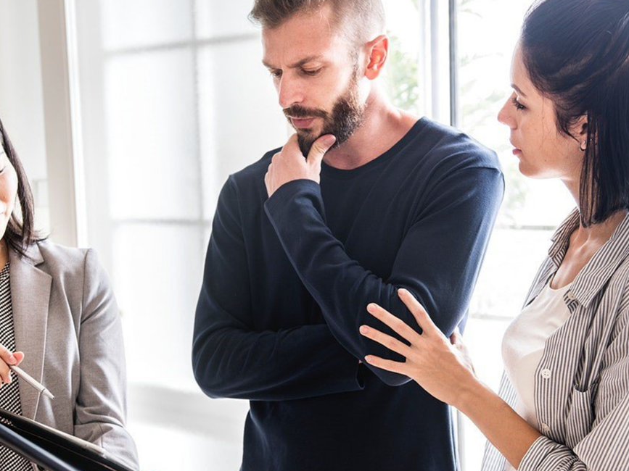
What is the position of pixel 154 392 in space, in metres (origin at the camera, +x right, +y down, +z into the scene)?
(-0.51, 0.50, 2.38)

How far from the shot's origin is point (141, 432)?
2.43m

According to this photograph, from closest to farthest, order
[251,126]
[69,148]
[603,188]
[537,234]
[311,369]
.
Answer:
1. [603,188]
2. [311,369]
3. [537,234]
4. [251,126]
5. [69,148]

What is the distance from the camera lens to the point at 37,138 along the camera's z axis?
2585 mm

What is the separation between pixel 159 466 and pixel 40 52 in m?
1.42

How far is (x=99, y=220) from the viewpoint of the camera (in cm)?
247

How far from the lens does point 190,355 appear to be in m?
2.31

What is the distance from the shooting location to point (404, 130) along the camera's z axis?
1.37m

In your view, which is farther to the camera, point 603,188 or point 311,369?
point 311,369

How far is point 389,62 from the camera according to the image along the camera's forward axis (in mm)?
1864

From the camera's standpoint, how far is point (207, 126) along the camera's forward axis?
7.06 feet

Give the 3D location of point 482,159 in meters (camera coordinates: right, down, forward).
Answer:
(0.28, -0.13, 1.27)

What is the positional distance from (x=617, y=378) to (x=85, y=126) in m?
1.94

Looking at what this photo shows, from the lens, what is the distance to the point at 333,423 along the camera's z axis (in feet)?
4.26

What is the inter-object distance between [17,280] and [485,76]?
3.67ft

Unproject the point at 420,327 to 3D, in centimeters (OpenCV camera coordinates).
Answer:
(16, 14, 114)

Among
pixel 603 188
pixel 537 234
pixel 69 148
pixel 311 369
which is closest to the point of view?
pixel 603 188

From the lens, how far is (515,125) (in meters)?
1.17

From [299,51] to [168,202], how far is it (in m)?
1.10

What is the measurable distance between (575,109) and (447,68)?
0.77 meters

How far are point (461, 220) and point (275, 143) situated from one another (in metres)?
0.90

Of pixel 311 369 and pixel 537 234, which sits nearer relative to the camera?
pixel 311 369

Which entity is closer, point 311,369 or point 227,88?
point 311,369
